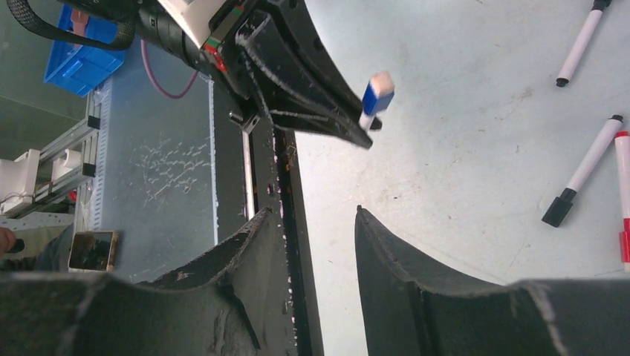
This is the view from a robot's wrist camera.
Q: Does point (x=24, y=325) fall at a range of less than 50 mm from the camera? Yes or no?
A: Yes.
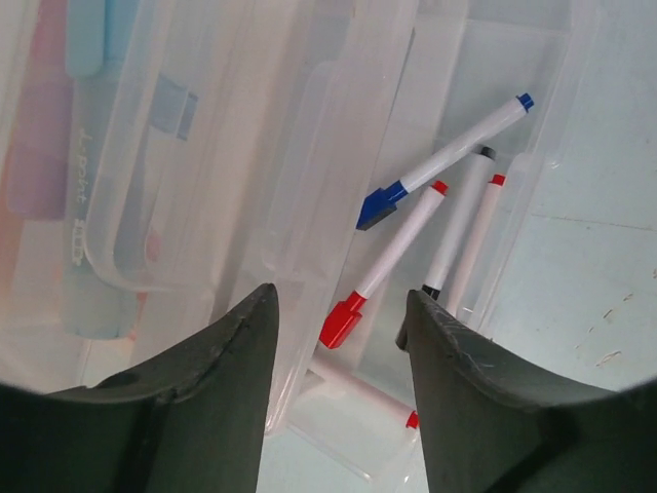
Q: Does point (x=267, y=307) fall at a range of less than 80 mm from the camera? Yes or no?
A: No.
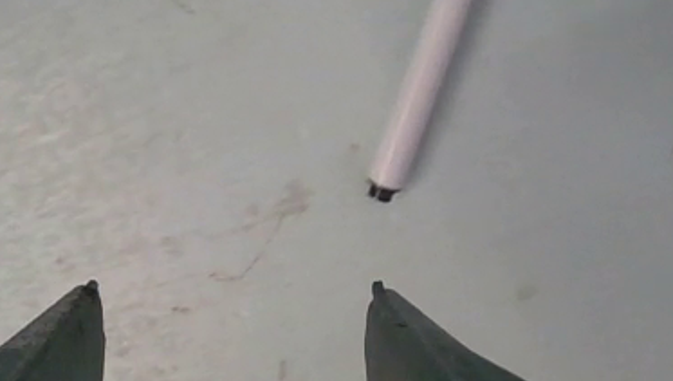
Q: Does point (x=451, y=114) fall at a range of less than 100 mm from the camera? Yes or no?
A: No.
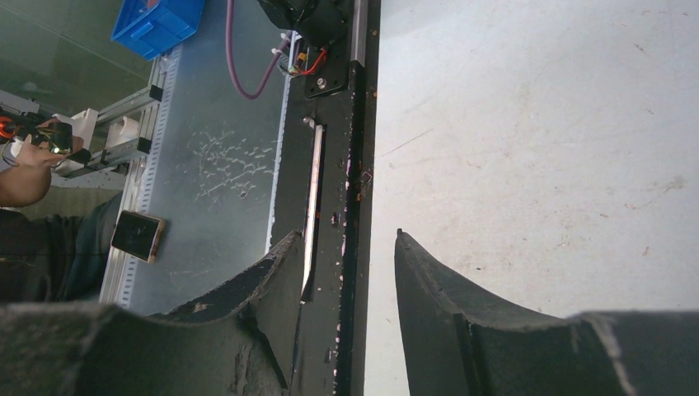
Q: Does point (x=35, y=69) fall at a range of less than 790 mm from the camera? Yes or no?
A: No.
